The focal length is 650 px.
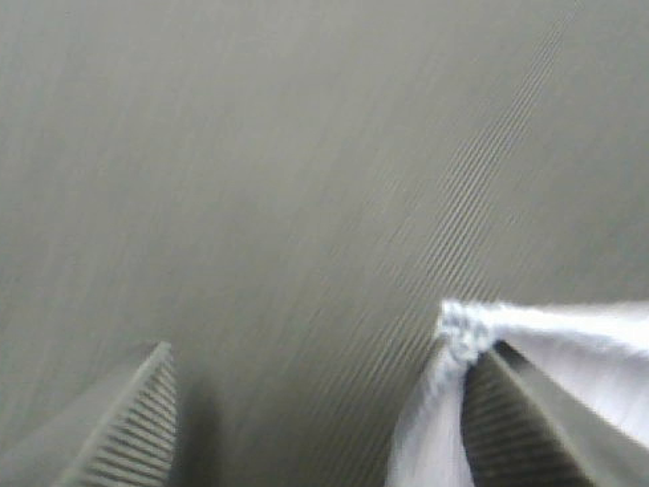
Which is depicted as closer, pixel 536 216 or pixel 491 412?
pixel 491 412

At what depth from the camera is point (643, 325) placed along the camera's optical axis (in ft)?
0.438

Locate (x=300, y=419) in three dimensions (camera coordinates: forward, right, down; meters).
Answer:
(0.126, -0.005, 0.033)

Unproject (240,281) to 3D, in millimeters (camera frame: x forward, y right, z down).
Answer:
(141, -18, 8)

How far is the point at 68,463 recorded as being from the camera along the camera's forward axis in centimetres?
7.8

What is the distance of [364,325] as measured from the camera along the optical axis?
0.136m

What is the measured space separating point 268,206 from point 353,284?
0.026 m

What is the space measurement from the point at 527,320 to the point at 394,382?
30 millimetres

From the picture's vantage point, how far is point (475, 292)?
13.8 centimetres

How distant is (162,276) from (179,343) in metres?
0.015

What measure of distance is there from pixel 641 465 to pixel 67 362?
10.1cm

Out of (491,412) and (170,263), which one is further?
(170,263)

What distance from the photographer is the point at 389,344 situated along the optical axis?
134 millimetres

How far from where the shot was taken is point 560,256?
0.466 ft

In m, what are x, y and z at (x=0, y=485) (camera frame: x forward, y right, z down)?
(0.074, -0.036, 0.027)

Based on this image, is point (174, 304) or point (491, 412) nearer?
point (491, 412)

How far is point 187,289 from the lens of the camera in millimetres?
139

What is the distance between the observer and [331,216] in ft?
0.487

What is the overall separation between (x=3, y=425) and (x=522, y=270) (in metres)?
0.107

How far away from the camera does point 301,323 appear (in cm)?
13.7
